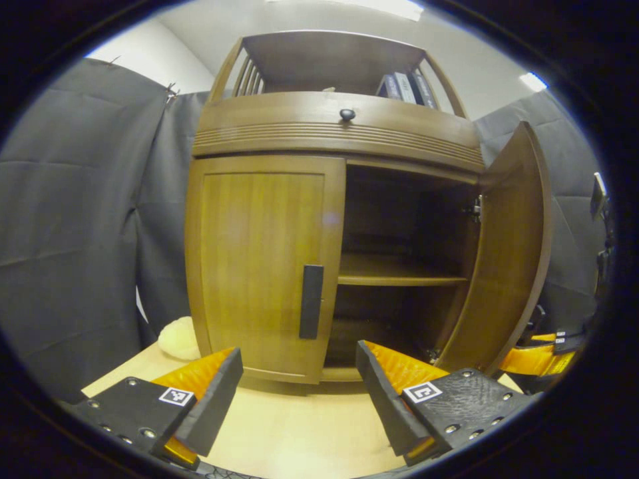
I need the actual distance from point <170, 348> to point <303, 385>, not the on-screen one.
A. 21.2 cm B. 81.0 cm C. 41.4 cm D. 10.8 cm
C. 41.4 cm
Depth of point <238, 130> from the viewer?
A. 67.6 cm B. 32.9 cm
B. 32.9 cm
For this image, determine the depth of point <210, 183>.
A. 63.6 cm B. 34.5 cm C. 18.7 cm
B. 34.5 cm
With point <205, 192> as zero, what's the depth of point <172, 183>?
A. 51.5 cm B. 25.0 cm
A. 51.5 cm
Which of these is closer to the viewer: point <303, 385> or point <223, 378>?
A. point <303, 385> B. point <223, 378>
B. point <223, 378>
Report the depth value at point <170, 348>.
A. 79.5 cm B. 24.6 cm C. 44.2 cm
C. 44.2 cm
